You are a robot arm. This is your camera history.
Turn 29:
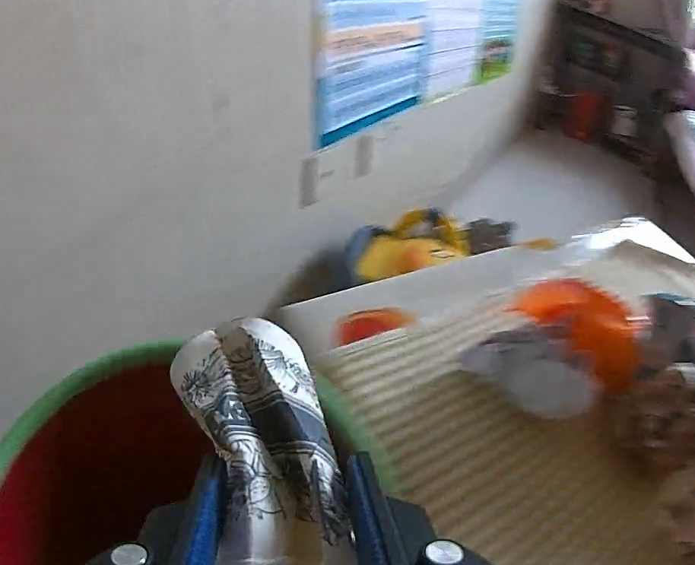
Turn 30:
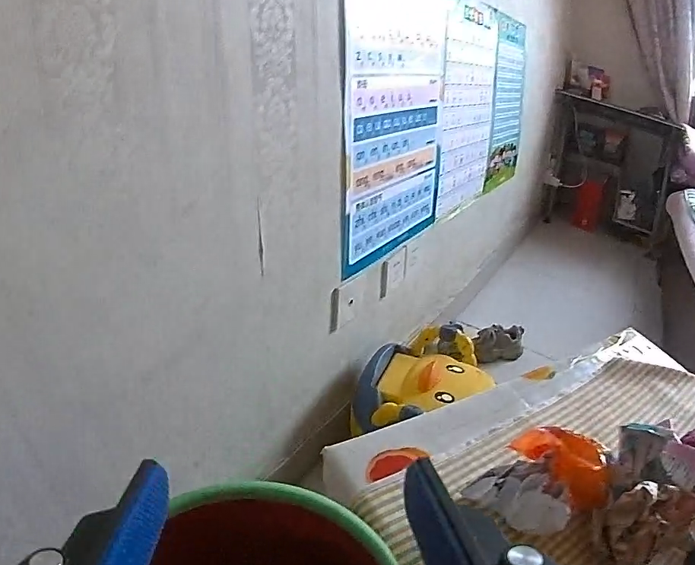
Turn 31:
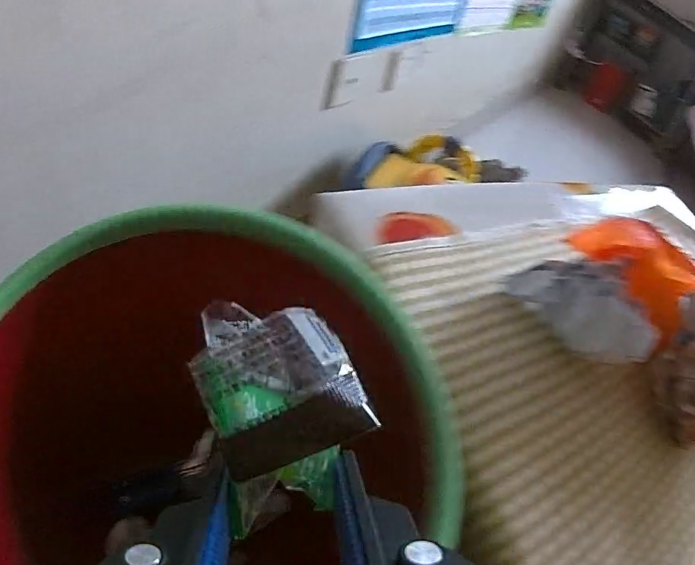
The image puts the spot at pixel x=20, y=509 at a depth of 198 mm.
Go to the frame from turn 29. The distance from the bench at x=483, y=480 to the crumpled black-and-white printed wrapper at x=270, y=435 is 192 mm.
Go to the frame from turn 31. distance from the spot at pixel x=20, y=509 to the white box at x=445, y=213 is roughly 346 mm
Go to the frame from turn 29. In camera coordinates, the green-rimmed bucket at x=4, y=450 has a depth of 209 mm.
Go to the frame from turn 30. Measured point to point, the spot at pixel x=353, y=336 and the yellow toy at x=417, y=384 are 159 mm apart.
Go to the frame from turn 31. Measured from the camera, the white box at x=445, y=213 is 339 mm away.
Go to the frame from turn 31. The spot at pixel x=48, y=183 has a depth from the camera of 366 mm.
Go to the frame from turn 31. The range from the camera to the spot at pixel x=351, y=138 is 828 mm.
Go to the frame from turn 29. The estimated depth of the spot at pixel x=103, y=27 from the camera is 342 mm.
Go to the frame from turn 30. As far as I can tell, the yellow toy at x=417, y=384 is 884 mm from the camera.
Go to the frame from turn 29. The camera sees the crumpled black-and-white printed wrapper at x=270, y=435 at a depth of 113 mm.
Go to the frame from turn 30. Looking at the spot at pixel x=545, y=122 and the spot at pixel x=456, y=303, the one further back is the spot at pixel x=545, y=122.
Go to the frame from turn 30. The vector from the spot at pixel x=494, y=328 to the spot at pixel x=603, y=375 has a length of 757 mm.
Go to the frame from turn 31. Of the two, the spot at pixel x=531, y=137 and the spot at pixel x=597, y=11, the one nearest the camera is the spot at pixel x=531, y=137.
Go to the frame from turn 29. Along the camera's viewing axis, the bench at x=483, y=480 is 255 mm out.
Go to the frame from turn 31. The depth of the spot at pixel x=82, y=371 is 249 mm.
